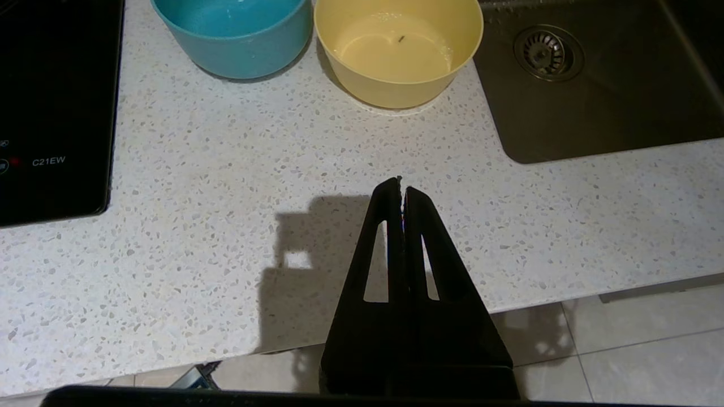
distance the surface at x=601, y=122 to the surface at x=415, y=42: 16.2 cm
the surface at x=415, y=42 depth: 30.4 cm
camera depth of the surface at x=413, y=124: 27.9 cm
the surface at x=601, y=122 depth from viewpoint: 29.0 cm
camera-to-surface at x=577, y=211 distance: 26.1 cm
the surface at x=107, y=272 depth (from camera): 23.5 cm
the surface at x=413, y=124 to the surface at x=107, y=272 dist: 23.2 cm
